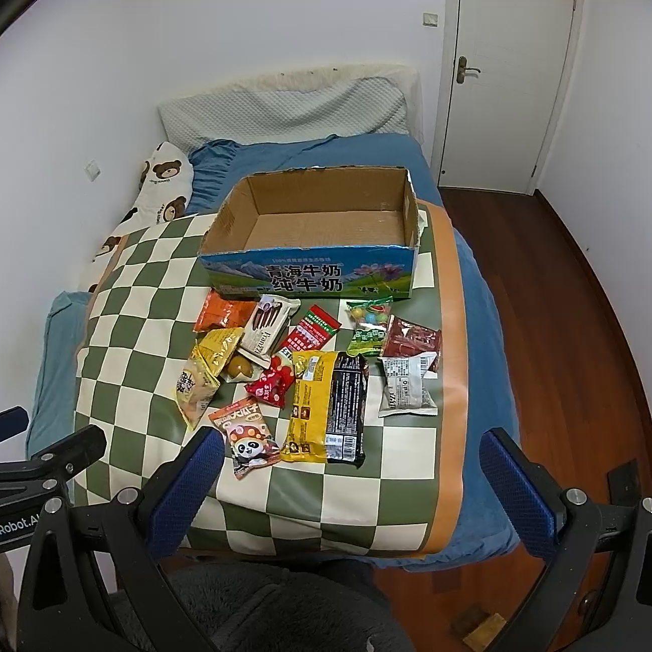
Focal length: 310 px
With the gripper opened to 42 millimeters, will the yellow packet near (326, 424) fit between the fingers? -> No
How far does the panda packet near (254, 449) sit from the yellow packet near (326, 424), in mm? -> 108 millimeters
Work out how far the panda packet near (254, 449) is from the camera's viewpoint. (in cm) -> I'd estimate 38.5 centimeters.
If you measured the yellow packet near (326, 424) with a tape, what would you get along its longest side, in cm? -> Looks like 15.3 centimeters.
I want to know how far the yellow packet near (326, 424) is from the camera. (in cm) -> Somewhere near 38.8 centimeters.
